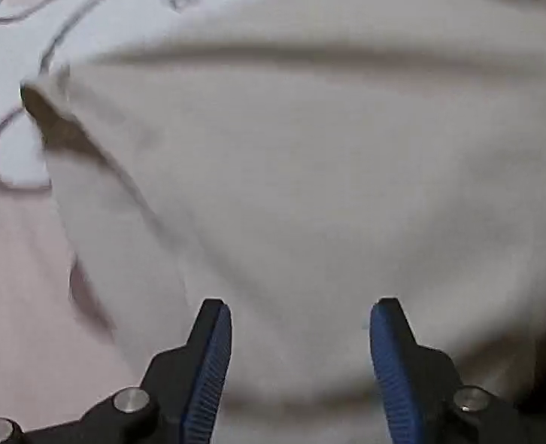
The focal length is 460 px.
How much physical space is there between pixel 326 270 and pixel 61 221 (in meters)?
0.150

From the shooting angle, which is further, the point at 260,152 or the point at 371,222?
the point at 260,152

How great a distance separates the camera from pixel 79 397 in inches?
7.23

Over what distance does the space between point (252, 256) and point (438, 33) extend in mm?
227

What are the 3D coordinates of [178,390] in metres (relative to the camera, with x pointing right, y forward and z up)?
(-0.018, 0.084, -0.033)

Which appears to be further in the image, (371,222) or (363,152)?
(363,152)

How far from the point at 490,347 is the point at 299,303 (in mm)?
90

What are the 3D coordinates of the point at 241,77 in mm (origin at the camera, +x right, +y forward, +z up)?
(-21, 285, 92)

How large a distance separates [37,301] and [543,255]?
0.853 ft

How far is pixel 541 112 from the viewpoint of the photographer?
26.1 cm

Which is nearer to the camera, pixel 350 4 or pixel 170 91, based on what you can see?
pixel 170 91

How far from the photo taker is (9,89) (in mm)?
329

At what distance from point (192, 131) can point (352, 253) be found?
11.7 centimetres

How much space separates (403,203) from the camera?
22.7 centimetres

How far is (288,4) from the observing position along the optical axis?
338mm

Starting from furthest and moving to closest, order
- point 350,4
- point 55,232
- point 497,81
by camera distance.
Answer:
point 350,4
point 497,81
point 55,232

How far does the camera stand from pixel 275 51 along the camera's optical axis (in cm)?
29.9

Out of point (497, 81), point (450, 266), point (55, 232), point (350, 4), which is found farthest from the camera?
point (350, 4)

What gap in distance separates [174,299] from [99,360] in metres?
0.046

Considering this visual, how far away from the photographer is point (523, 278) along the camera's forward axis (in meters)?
0.201

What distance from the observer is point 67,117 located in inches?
10.42

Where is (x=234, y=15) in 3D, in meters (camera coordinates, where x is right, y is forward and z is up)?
(-0.031, 0.331, 0.159)

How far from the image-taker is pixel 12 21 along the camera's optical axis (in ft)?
1.299
